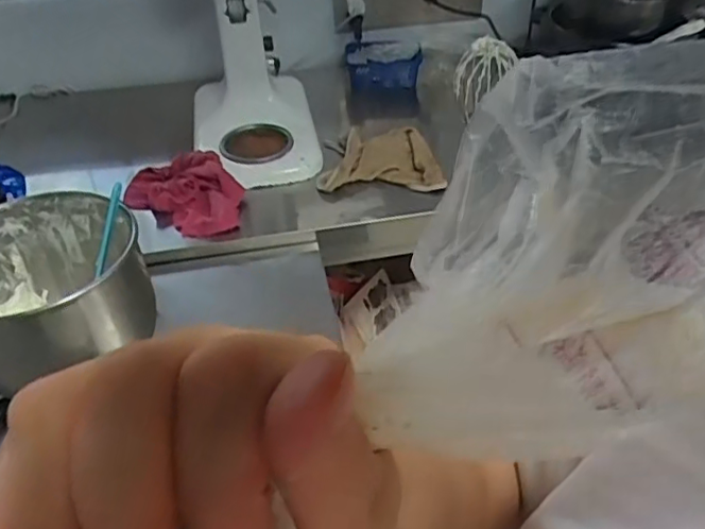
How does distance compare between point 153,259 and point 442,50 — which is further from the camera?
point 442,50

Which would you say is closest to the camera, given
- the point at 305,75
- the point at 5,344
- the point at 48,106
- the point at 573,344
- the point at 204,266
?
the point at 573,344

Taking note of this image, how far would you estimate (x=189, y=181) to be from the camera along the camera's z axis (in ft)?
3.836

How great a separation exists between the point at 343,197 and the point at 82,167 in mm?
732

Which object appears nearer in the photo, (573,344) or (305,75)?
(573,344)

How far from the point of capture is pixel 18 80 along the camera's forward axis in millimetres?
1452

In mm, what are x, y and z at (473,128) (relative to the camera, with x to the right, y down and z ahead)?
(36, -41, 194)

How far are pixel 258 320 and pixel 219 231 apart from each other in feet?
0.549

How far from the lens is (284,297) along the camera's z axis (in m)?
1.129

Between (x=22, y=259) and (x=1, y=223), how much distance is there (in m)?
0.058

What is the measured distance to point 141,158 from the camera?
1.508 m

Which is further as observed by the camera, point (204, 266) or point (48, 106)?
point (48, 106)

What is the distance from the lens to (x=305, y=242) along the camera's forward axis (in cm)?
111.7

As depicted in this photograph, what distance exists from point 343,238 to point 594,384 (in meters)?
0.999

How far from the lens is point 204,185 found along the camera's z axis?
1.163 m

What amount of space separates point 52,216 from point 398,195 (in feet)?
1.946

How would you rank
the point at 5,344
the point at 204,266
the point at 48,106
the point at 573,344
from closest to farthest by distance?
the point at 573,344, the point at 5,344, the point at 204,266, the point at 48,106

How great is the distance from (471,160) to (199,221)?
965mm

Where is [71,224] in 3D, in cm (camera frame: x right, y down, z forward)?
(-36.1, -5.1, 85.5)

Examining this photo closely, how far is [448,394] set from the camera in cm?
15.4

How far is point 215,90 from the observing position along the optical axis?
131.5 cm

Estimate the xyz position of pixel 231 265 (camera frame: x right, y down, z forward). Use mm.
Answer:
(-198, 1, 1086)

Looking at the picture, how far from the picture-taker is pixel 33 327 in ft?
2.280
